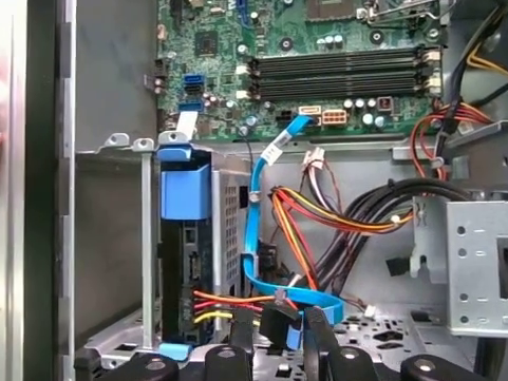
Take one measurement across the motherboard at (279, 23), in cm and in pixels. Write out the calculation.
True span ≈ 24.2 cm
Endpoints: (158, 23), (439, 23)
Span in the image = 439 - 158 = 281 px
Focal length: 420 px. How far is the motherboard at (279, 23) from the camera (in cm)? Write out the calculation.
Distance from the camera = focal length · true span / span in the image = 420 · 24.2 / 281 = 36.2 cm
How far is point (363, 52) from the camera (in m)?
0.338
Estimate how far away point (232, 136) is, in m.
0.366
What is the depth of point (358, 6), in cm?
34.6
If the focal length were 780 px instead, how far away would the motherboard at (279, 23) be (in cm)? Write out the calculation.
Distance from the camera = focal length · true span / span in the image = 780 · 24.2 / 281 = 67.2 cm
